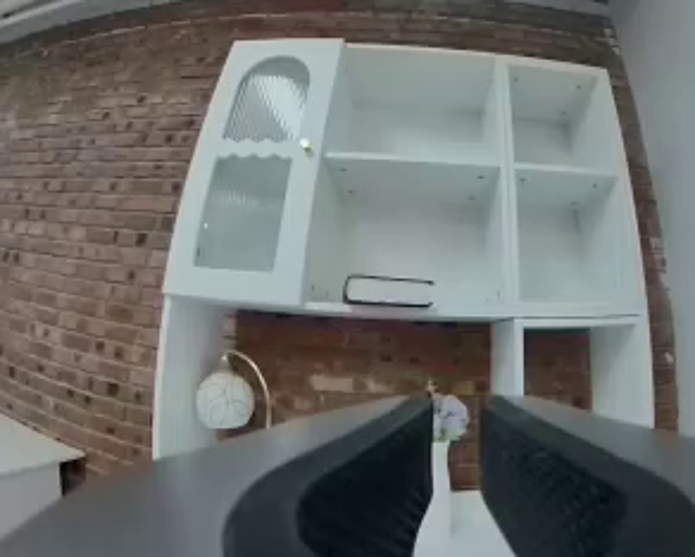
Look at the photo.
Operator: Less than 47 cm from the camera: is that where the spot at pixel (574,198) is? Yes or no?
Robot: no
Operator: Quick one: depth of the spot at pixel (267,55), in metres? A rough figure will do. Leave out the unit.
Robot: 0.82
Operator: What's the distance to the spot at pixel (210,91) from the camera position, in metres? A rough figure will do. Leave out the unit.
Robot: 1.23
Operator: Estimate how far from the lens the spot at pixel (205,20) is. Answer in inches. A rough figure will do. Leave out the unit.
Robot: 52
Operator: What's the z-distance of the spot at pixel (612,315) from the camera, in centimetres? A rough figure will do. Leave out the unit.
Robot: 59
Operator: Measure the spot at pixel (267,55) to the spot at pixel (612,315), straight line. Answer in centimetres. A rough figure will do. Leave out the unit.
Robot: 100
